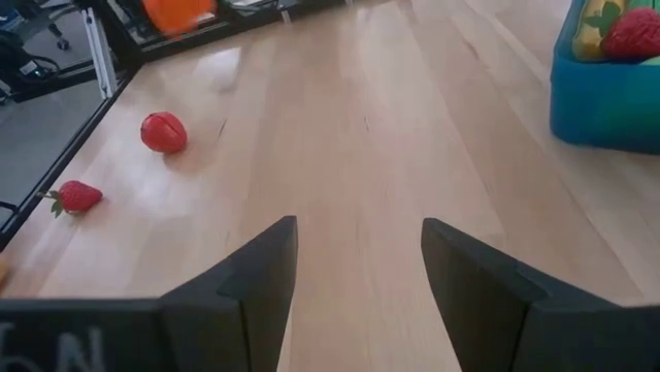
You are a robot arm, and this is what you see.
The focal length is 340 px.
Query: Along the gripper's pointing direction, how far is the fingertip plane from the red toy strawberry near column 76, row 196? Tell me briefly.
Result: Looks like 8.7 inches.
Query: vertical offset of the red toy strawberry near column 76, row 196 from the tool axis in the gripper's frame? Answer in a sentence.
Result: The gripper's vertical error to the red toy strawberry near column 76, row 196, expressed in its own frame, is 3.0 inches down.
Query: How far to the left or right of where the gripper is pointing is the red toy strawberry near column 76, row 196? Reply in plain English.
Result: 10.7 inches to the left to line up with the red toy strawberry near column 76, row 196.
